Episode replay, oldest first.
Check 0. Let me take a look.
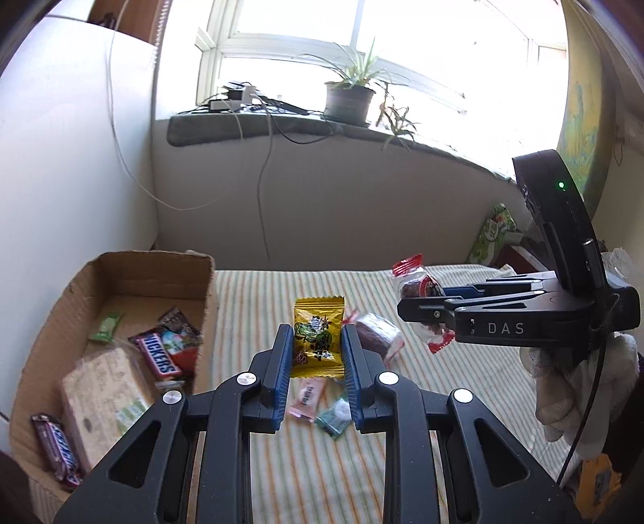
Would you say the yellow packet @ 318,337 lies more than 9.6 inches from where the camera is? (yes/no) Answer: No
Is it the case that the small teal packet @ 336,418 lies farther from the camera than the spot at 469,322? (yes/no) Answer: Yes
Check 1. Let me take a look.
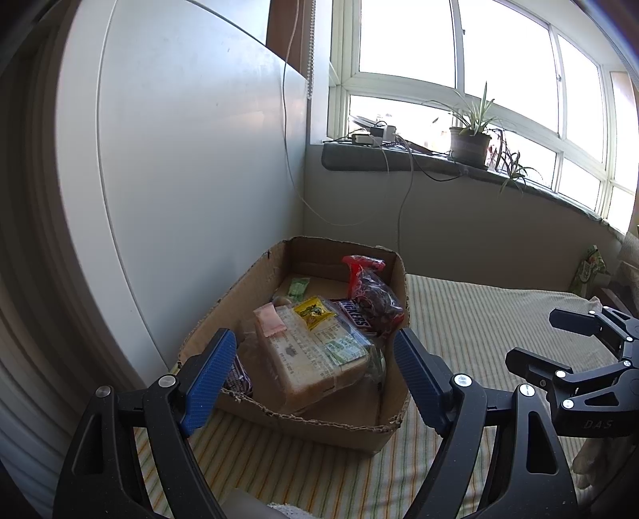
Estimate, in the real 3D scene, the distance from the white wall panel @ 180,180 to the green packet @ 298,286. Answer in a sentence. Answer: The direct distance between the white wall panel @ 180,180 and the green packet @ 298,286 works out to 7.8 inches.
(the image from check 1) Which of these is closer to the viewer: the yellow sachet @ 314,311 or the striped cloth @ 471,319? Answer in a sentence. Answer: Of the yellow sachet @ 314,311 and the striped cloth @ 471,319, nearest the camera position is the yellow sachet.
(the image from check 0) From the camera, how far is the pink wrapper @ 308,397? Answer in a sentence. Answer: In camera coordinates, the pink wrapper @ 308,397 has a depth of 7.7 inches.
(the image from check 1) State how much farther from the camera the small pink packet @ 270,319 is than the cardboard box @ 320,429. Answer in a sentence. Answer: Depth-wise, the small pink packet @ 270,319 exceeds the cardboard box @ 320,429 by 4.2 inches.
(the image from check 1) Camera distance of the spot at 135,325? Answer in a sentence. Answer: From where the picture was taken, the spot at 135,325 is about 6.6 inches away.
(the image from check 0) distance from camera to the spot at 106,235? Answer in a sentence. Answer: The spot at 106,235 sits 12.5 inches from the camera.
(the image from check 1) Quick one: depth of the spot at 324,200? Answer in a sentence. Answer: In camera coordinates, the spot at 324,200 has a depth of 27.9 inches.
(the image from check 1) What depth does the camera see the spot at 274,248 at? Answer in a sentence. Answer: The spot at 274,248 appears at a camera distance of 12.9 inches.
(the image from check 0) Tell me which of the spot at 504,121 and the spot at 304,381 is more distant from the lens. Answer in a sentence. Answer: Comparing the spot at 504,121 with the spot at 304,381, the object at greater depth is the spot at 504,121.
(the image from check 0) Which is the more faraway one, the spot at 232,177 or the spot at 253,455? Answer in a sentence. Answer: Seen from the camera, of the spot at 232,177 and the spot at 253,455 the further one is the spot at 232,177.
